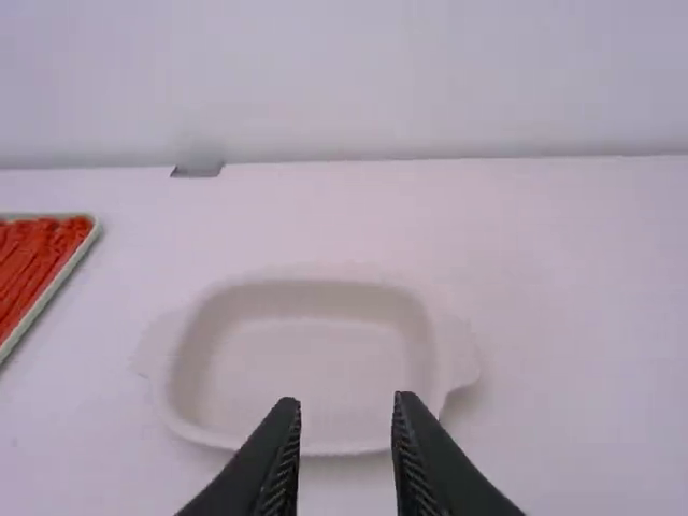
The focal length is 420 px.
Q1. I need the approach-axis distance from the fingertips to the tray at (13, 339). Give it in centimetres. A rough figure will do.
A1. 22 cm

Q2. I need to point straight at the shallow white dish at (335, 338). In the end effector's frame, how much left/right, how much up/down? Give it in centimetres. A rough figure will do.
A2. 1 cm to the left, then 13 cm down

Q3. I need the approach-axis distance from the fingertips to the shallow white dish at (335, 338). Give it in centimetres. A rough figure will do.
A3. 21 cm

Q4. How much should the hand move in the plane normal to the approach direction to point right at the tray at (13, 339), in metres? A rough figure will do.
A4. 0.28 m to the left, then 0.14 m down

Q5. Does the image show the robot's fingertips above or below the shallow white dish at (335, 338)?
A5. below

